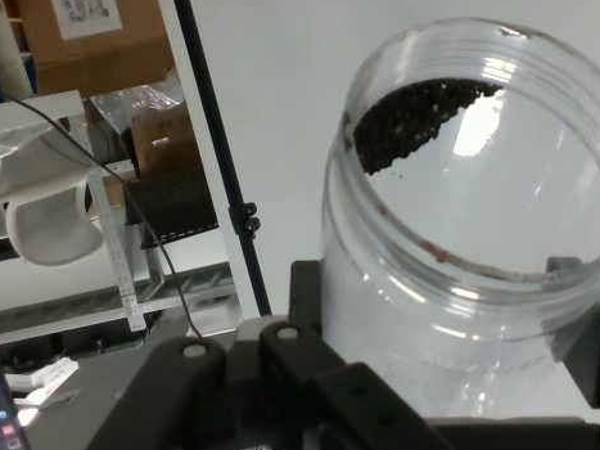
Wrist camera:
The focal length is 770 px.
How far would I have to move to get from the surface at (132, 28) to the surface at (162, 142) in a straight line? -> Somewhere around 58 centimeters.
How far does the camera sit from the surface at (261, 111)? -> 114 centimeters or so.
For the surface at (98, 219) and the surface at (132, 28), whose distance to the camera is larger? -> The surface at (98, 219) lies farther out.
Depth reading at the surface at (162, 142)? -> Approximately 184 centimeters.
Is distance camera to the surface at (499, 4) smaller than 40 centimeters? (Y/N) -> N
Measure how far the surface at (79, 180) and the surface at (499, 4) are from each other. -> They're about 164 centimeters apart.
How far away from the viewer does the surface at (317, 89) sit? -> About 111 centimeters.
At what distance from the camera does the surface at (79, 180) appear? -> Maybe 236 centimeters.
